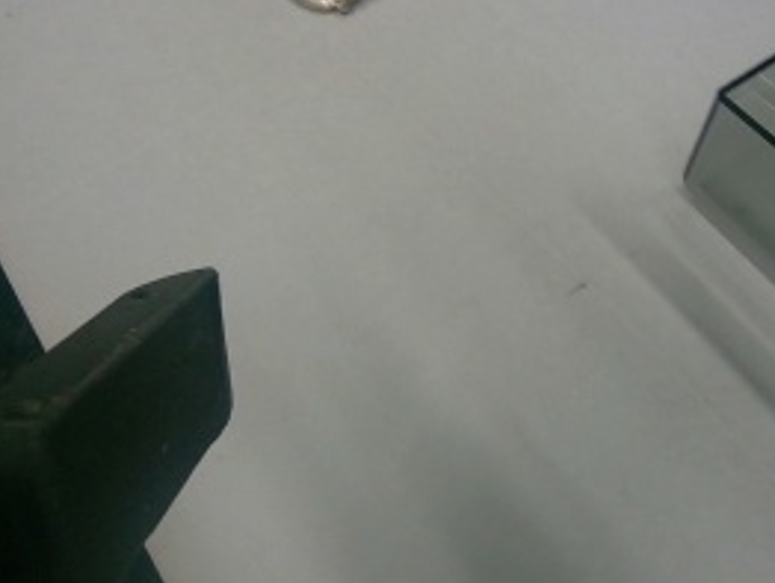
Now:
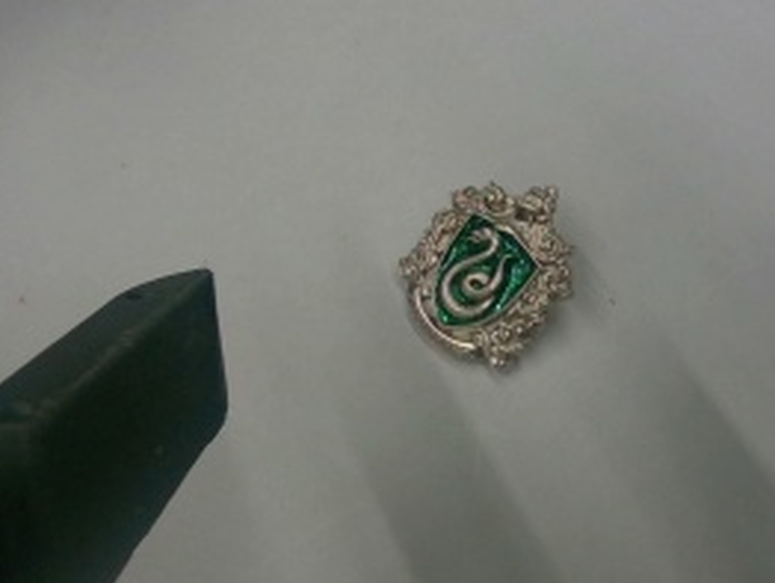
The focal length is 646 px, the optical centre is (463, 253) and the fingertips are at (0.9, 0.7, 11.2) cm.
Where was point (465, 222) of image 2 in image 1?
out of view
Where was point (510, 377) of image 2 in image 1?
[348, 15]
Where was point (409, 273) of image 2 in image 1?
out of view
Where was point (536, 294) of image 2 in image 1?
out of view
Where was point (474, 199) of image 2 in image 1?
out of view
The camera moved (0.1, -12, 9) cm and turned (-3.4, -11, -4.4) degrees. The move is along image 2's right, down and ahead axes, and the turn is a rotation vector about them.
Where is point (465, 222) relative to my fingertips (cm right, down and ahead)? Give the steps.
In image 1: out of view, so can't triangulate
Estimated depth ≈ 13.1 cm
Right of the camera = (x - centre x) · depth / focal length = (465 - 463) · 13.1 / 646 = 0.0 cm
Down from the camera = (y - centre y) · depth / focal length = (222 - 253) · 13.1 / 646 = -0.6 cm
Offset = (right, down, depth) - fingertips = (0.0, -0.6, 13.1) - (0.9, 0.7, 11.2) = (-0.9, -1.3, 1.9) cm
Would the fingertips close on that exact spot? no
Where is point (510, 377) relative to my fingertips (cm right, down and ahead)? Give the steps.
In image 1: (348, 15)
Lens distortion: small
With the camera's turn undone = (348, 15) rotated by (3.4, 11, 4.4) degrees = (492, -30)
Parallax in y = -30 - 377 = -407 px
Pixels from centre = -30 - 253 = -283 px
Depth = (focal length · move down - pixels from centre · move ahead) / parallax = (646 · (-12) - (-283) · 9) / (-407) = (-7752 - (-2547)) / (-407) = -5205 / (-407) = 12.8 cm
Right of the camera = (x - centre x) · depth / focal length = (510 - 463) · 12.8 / 646 = 0.9 cm
Down from the camera = (y - centre y) · depth / focal length = (377 - 253) · 12.8 / 646 = 2.5 cm
Offset = (right, down, depth) - fingertips = (0.9, 2.5, 12.8) - (0.9, 0.7, 11.2) = (0.0, 1.8, 1.6) cm
Would the fingertips close on that exact spot? no
